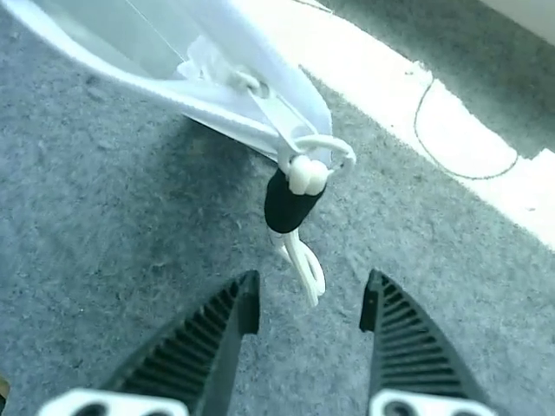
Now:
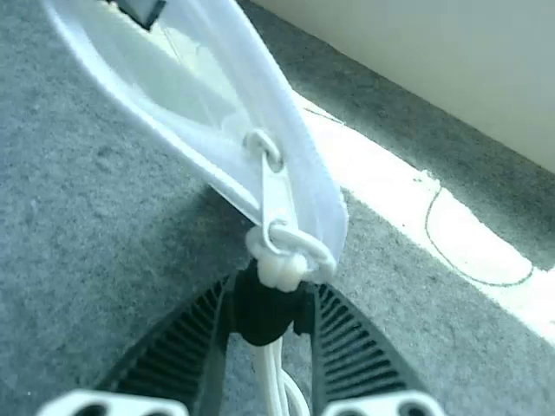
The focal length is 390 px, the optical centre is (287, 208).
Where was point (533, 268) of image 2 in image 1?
[518, 157]
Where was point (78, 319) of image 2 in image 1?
[107, 246]
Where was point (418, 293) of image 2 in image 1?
[403, 193]
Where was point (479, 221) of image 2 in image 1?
[470, 112]
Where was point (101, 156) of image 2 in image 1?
[90, 84]
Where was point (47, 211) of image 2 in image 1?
[55, 150]
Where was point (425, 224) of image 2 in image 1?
[414, 121]
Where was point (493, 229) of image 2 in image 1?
[483, 119]
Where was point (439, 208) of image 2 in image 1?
[429, 103]
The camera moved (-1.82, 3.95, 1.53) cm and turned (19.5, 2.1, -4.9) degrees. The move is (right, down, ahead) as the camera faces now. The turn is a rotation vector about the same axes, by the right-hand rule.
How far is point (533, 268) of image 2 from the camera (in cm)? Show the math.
In image 1: (518, 157)
Lens distortion: small
With the camera's turn undone = (518, 157) rotated by (-19.5, -2.1, 4.9) degrees = (502, 310)
Parallax in y = 310 − 268 = 42 px
Pixels from centre = 310 − 208 = 102 px
Depth = (focal length × move down − pixels from centre × move ahead) / parallax = (390 × 3.95 − 102 × 1.53) / 42 = (1540.5 − 156.06) / 42 = 1384.44 / 42 = 33.0 cm
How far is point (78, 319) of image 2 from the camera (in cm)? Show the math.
In image 1: (107, 246)
Lens distortion: small
With the camera's turn undone = (107, 246) rotated by (-19.5, -2.1, 4.9) degrees = (63, 374)
Parallax in y = 374 − 319 = 55 px
Pixels from centre = 374 − 208 = 166 px
Depth = (focal length × move down − pixels from centre × move ahead) / parallax = (390 × 3.95 − 166 × 1.53) / 55 = (1540.5 − 253.98) / 55 = 1286.52 / 55 = 23.4 cm
